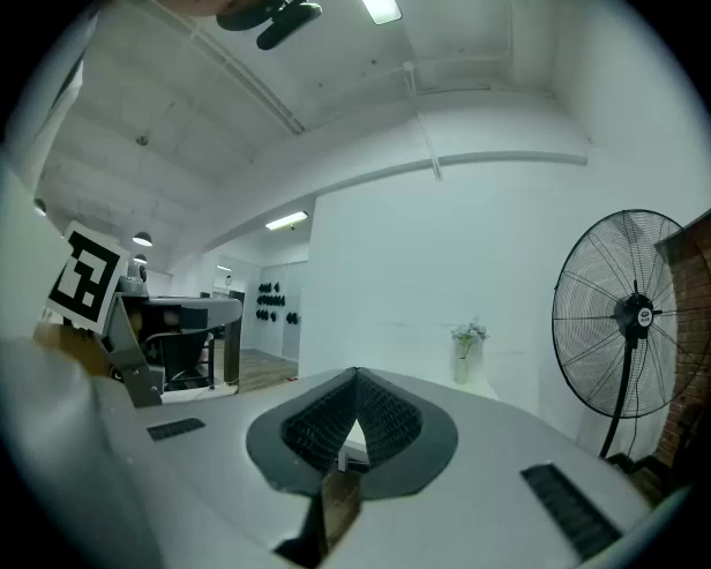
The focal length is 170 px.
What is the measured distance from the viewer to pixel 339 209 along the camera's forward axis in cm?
132.1

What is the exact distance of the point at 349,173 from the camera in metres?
1.29

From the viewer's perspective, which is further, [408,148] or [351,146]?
[351,146]

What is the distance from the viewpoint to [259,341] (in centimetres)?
415.7

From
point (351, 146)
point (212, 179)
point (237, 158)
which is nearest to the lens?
point (351, 146)

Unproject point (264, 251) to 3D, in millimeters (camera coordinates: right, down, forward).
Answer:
(-2475, -915, 4440)

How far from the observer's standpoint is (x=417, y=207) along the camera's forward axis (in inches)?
40.72

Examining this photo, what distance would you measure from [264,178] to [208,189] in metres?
2.30

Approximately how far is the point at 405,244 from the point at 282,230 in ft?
11.33

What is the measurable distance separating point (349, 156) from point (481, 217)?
118.5cm

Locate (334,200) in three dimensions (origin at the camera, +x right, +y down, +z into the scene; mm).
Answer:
(-180, -702, 1370)

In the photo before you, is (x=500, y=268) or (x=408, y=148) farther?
(x=408, y=148)

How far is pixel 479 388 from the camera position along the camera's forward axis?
2.026 ft

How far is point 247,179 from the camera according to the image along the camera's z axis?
7.252 feet

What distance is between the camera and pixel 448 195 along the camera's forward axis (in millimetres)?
952

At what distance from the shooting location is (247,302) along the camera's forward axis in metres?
4.34

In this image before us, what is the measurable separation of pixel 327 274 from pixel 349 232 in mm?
341

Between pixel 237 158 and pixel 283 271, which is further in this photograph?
pixel 283 271

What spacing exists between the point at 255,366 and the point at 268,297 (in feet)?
6.05

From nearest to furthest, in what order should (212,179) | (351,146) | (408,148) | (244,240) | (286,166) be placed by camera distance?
1. (408,148)
2. (351,146)
3. (286,166)
4. (212,179)
5. (244,240)

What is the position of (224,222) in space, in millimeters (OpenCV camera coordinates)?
(-2037, -968, 2279)

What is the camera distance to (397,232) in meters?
1.07

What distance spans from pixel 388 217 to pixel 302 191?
0.92 meters
